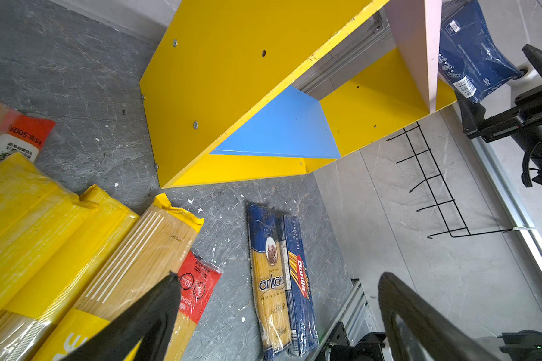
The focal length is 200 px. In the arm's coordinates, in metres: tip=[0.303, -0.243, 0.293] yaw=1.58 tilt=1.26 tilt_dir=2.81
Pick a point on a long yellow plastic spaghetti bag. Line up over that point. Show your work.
Long yellow plastic spaghetti bag: pixel (81, 262)
Going straight down, the gripper lands at: (114, 318)
Offset right in the picture ≈ -0.058 m
Offset up in the picture ≈ 0.045 m
Picture right, in the arm's axes = (cos(yaw), sin(yaw)) = (cos(1.58), sin(1.58)) = (-0.009, 1.000)
Picture up, in the arm's axes = (-sin(yaw), cos(yaw)) = (-1.000, -0.009)
Move = offset right × picture right + offset up × picture up = -0.058 × (-0.009, 1.000) + 0.045 × (-1.000, -0.009) = (-0.044, -0.058) m
New position = tip + move = (0.303, -0.243) + (-0.044, -0.058) = (0.259, -0.301) m
Length of the move = √((-0.044)² + (-0.058)²) = 0.073 m
Lined up before moving (within 0.02 m)? 0.073 ≥ 0.02, so no
